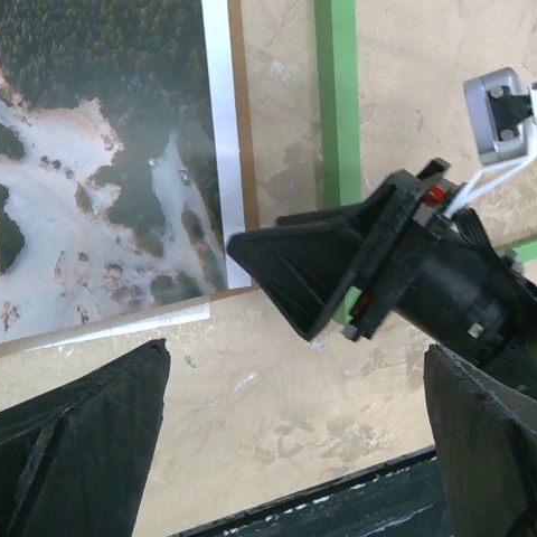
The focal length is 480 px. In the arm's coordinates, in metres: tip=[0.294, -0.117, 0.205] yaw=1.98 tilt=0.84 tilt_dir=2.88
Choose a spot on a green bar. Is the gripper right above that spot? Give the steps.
Green bar: at (337, 39)
Where the gripper would land: (138, 257)
Offset right in the image ~ 0.135 m
Offset up in the image ~ 0.139 m
Image right, in the arm's axes = (cos(yaw), sin(yaw)) = (cos(1.98), sin(1.98)) = (-0.398, 0.917)
Image up, in the arm's axes = (-sin(yaw), cos(yaw)) = (-0.917, -0.398)
Move = offset right * image right + offset up * image up = 0.135 * (-0.398, 0.917) + 0.139 * (-0.917, -0.398) = (-0.181, 0.068) m
Target = tip + move = (0.294, -0.117) + (-0.181, 0.068) = (0.113, -0.049) m
Length of the move = sqrt((-0.181)**2 + 0.068**2) = 0.193 m
Lined up (within 0.02 m)? 0.193 >= 0.02, so no
